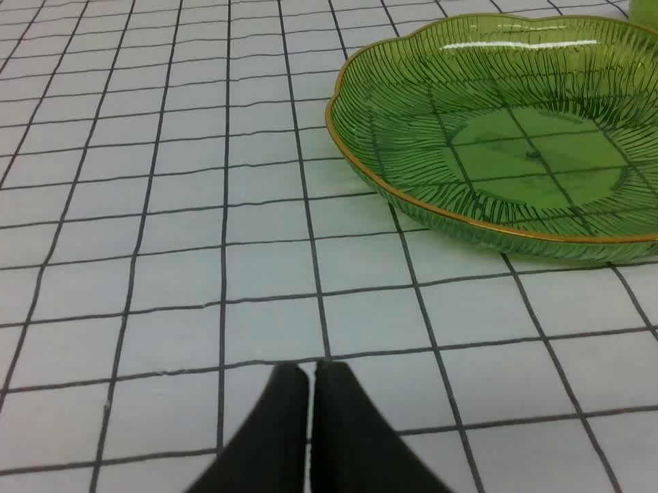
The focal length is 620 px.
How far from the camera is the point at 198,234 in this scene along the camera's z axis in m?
0.337

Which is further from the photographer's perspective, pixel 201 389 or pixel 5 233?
pixel 5 233

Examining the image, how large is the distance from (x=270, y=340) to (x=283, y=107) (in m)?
0.215

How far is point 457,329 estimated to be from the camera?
0.282 m

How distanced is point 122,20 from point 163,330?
1.310 feet

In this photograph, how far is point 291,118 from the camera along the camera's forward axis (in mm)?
428

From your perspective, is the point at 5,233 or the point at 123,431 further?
the point at 5,233

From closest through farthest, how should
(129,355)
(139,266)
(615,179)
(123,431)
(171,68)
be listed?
(123,431) < (129,355) < (139,266) < (615,179) < (171,68)

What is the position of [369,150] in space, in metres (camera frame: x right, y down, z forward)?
(0.025, -0.059, 0.383)

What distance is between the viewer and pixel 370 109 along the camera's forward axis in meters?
0.408

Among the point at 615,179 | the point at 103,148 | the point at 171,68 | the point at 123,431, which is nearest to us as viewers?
the point at 123,431

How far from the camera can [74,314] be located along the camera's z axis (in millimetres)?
295

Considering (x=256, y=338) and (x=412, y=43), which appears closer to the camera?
(x=256, y=338)

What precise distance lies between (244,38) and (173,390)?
1.191 ft

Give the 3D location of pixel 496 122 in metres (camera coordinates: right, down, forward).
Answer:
(0.108, -0.080, 0.408)

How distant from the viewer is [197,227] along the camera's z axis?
1.121ft

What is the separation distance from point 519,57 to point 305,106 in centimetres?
14.9

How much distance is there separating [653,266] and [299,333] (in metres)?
0.174

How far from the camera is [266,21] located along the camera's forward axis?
0.555m

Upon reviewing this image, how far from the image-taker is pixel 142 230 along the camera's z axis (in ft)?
1.122

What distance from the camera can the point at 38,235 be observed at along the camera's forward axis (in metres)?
0.341

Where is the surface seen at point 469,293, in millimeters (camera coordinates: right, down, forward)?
(67, 22, 298)

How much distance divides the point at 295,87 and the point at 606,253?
0.858 feet
